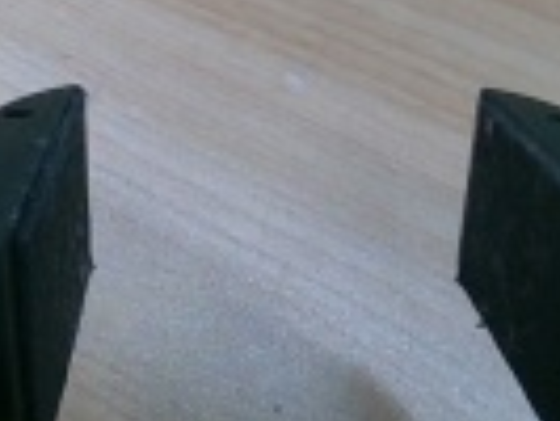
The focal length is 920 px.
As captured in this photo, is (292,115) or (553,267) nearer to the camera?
(553,267)

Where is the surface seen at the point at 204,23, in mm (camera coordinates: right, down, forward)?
(-13, -32, 156)

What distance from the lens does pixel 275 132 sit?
0.478ft

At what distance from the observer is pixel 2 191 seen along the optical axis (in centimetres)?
7.7

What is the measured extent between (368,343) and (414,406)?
0.01 meters

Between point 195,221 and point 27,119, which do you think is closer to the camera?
point 27,119

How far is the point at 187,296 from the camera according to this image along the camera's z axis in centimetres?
12.9

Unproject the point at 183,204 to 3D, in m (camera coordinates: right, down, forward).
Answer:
(-0.015, -0.001, 0.137)

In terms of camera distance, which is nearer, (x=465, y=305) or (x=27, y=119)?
(x=27, y=119)

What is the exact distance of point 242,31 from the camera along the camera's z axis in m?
0.16

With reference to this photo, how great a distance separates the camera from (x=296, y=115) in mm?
148

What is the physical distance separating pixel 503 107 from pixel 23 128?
0.163 feet

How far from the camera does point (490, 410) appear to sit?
127mm

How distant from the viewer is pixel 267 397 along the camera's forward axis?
4.87 inches

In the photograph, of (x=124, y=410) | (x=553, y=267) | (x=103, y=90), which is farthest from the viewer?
(x=103, y=90)

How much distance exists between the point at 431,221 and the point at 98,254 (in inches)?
1.96

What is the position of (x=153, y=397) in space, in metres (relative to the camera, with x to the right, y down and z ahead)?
(-0.017, 0.024, 0.122)

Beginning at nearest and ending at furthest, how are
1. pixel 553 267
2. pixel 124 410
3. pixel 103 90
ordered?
pixel 553 267
pixel 124 410
pixel 103 90

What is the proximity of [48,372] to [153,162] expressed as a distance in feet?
0.21

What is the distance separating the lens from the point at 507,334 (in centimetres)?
9.6

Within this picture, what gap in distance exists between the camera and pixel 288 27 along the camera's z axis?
157mm

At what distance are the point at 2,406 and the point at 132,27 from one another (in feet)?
0.30
